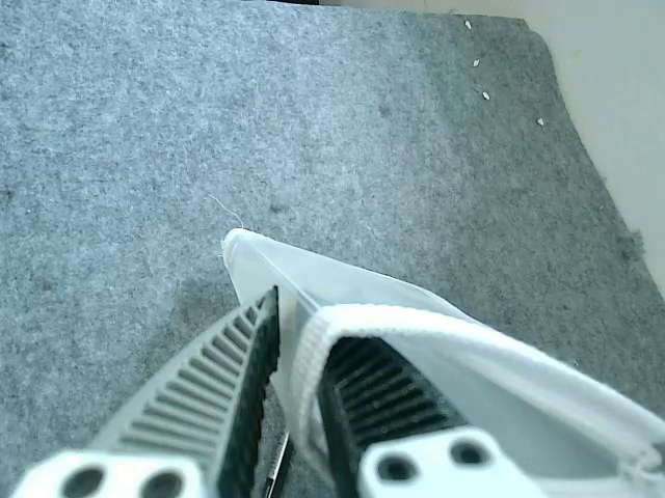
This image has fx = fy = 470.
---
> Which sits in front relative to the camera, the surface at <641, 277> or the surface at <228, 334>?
The surface at <228, 334>
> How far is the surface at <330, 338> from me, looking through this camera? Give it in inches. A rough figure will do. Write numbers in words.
Four inches
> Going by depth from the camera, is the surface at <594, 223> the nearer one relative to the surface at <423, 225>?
No
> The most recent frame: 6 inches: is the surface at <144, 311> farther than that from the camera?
Yes
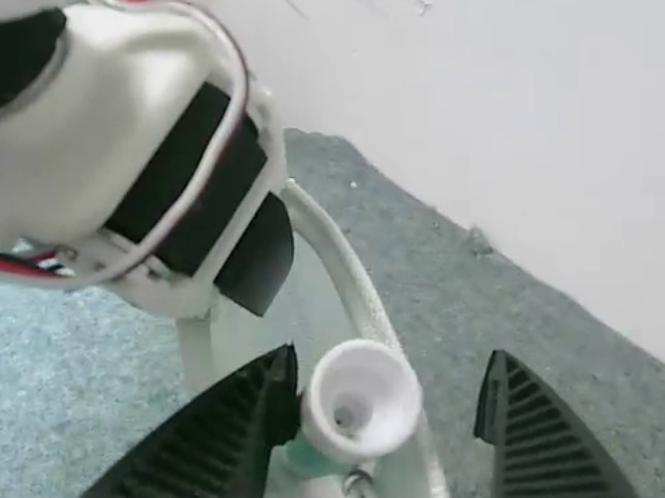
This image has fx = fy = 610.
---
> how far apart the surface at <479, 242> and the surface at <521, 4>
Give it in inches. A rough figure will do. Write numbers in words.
Nine inches
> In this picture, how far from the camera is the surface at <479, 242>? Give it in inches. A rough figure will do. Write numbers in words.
Twenty-five inches
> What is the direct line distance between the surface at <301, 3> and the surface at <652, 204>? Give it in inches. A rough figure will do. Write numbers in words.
Twenty-one inches
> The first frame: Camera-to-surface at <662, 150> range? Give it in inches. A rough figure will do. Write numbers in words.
Nineteen inches
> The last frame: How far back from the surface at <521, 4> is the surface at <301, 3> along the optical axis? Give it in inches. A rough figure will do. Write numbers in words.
Ten inches
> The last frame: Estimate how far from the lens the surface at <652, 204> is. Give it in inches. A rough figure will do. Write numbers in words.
Nineteen inches
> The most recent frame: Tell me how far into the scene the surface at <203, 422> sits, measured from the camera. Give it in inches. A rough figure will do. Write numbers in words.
Four inches
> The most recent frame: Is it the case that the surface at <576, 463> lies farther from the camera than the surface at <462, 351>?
No
